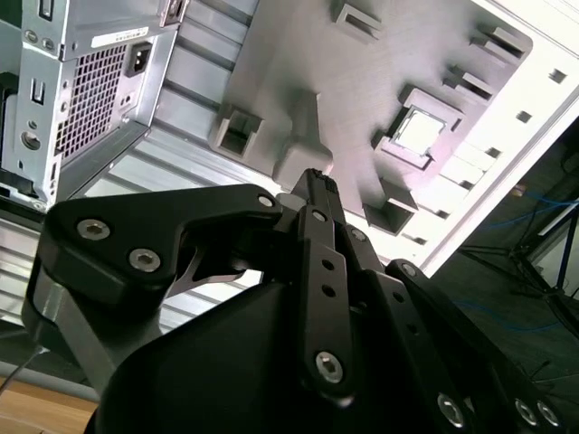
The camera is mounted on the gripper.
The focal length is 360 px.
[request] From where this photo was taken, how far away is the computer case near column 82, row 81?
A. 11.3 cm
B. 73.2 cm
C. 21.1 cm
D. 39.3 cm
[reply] C. 21.1 cm
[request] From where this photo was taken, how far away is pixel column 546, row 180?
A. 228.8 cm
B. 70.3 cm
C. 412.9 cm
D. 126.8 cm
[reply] D. 126.8 cm
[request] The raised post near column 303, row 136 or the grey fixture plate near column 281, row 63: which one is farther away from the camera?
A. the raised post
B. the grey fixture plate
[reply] B. the grey fixture plate
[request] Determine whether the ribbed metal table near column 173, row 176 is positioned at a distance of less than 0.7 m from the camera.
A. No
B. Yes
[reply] B. Yes
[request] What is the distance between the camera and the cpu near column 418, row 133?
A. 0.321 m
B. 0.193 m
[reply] A. 0.321 m
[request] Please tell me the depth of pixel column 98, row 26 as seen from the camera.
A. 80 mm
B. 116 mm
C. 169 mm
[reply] C. 169 mm
